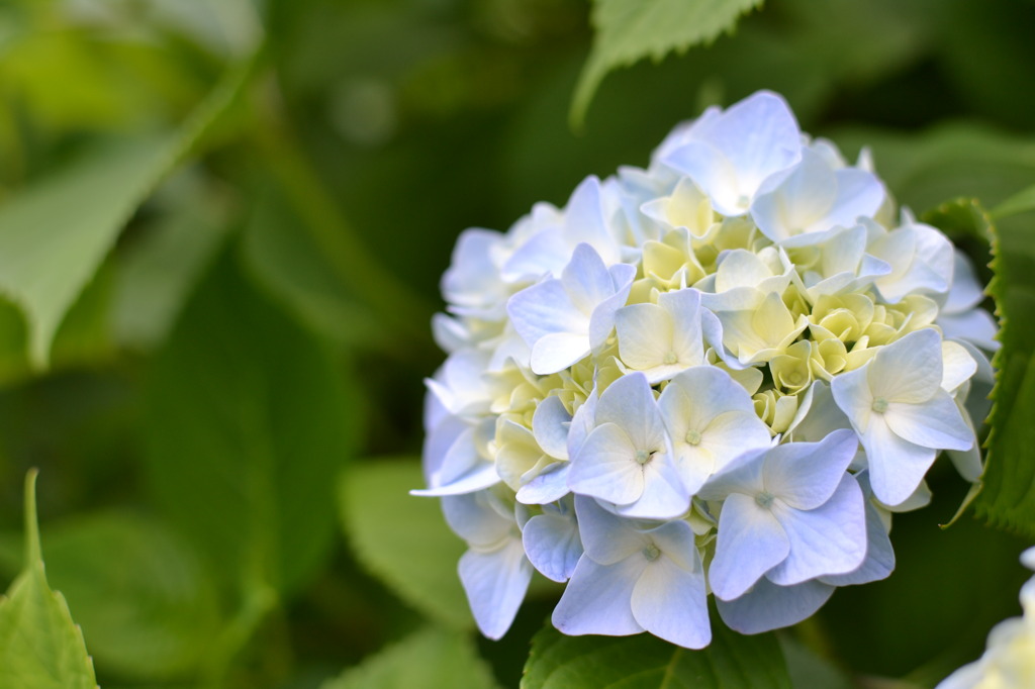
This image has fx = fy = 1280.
The depth of the spot at pixel <292, 449> exceeds that of the light blue petal at <773, 606> by 149 mm.
Of the two, the green leaf at <248, 433> and the spot at pixel <749, 118>, the one nearest the camera is the spot at pixel <749, 118>.
The estimated depth of the spot at pixel <123, 550> from the camera is 428 mm.
The straight-line distance between the green leaf at <248, 433> and the light blue petal at <773, 606> is 213 mm.
